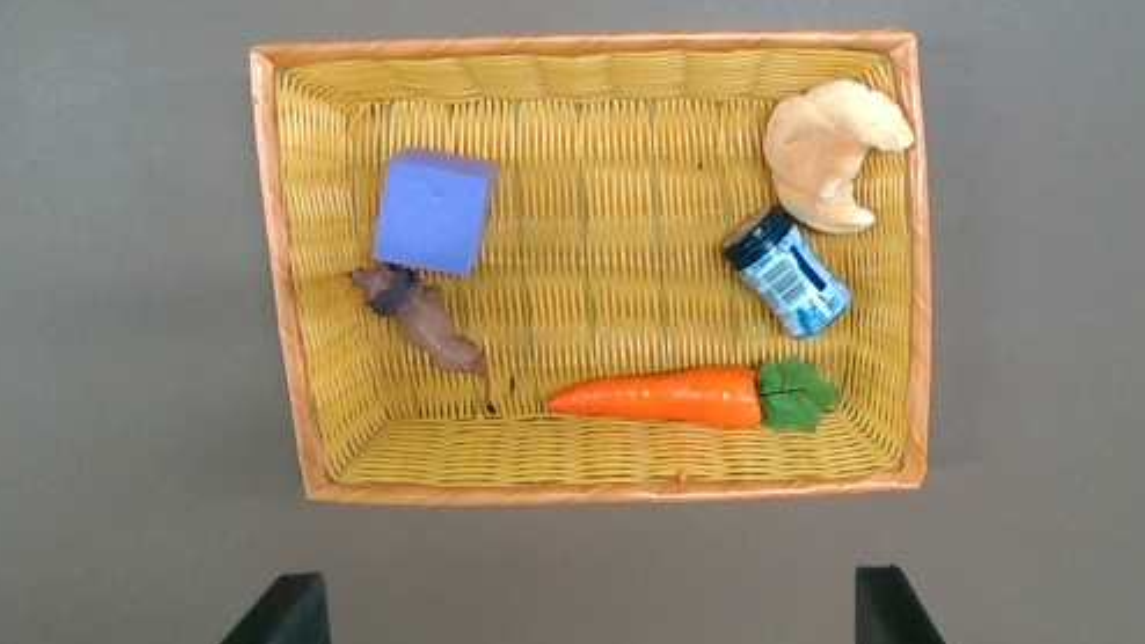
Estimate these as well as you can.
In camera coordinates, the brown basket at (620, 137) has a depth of 0.591 m.
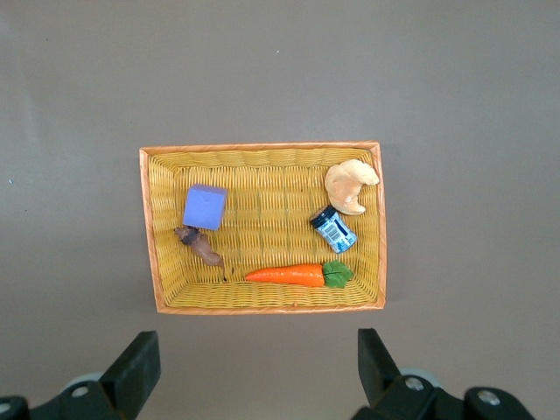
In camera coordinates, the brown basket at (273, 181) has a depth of 0.614 m.
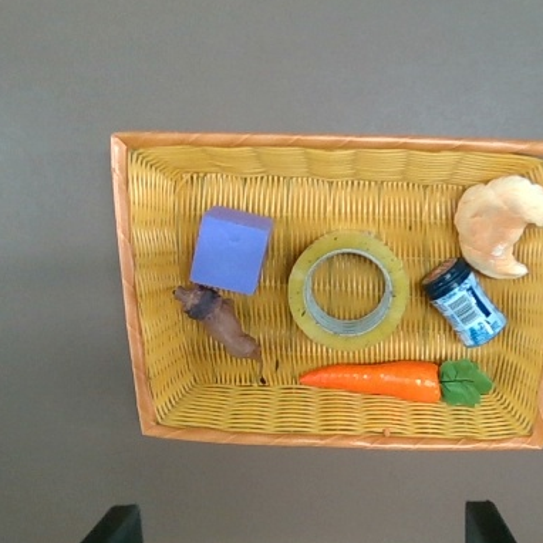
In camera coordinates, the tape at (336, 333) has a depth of 0.524 m.
